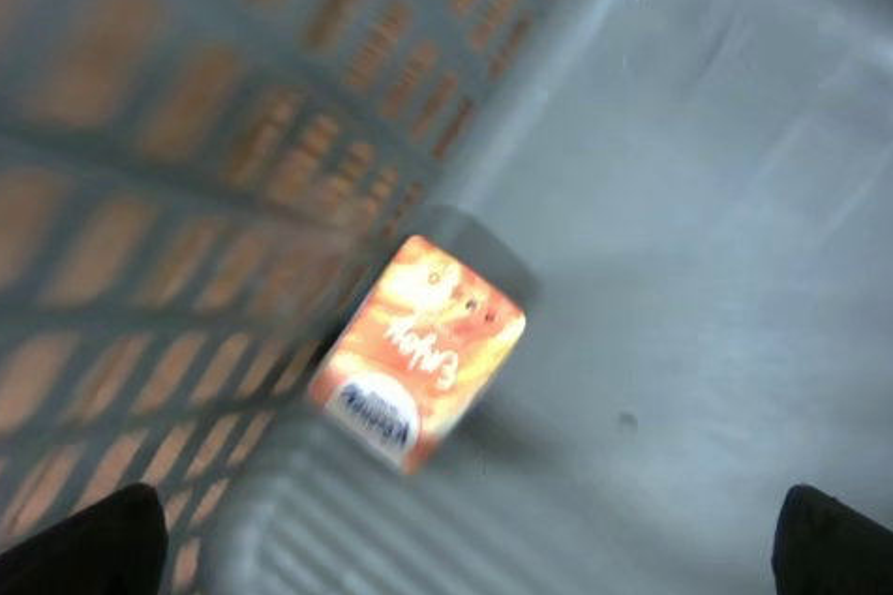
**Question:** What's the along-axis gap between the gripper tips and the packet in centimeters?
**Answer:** 12.6 cm

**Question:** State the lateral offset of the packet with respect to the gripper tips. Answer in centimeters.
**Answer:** 1.6 cm left

